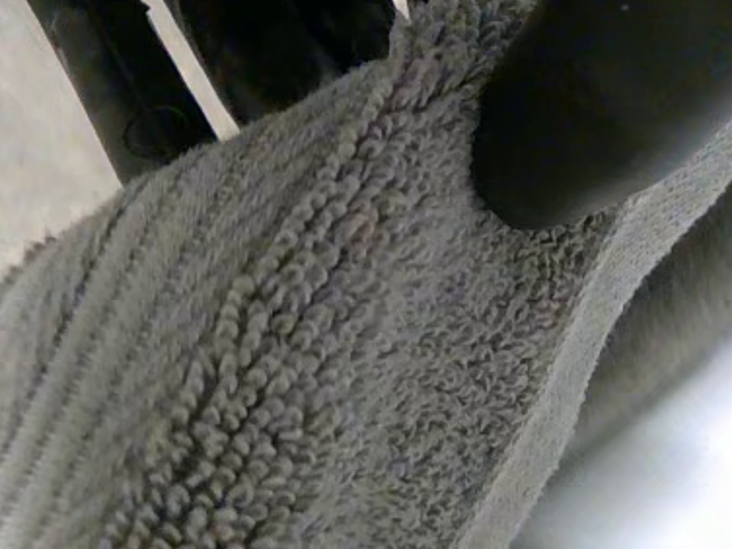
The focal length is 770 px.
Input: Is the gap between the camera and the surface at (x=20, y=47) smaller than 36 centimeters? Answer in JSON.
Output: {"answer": false}
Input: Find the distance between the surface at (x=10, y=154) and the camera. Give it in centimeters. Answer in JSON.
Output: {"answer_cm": 57.7}
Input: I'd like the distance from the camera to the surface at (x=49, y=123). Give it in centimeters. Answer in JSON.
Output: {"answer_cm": 59.0}
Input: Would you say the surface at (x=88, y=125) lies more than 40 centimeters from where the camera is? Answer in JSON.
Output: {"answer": true}
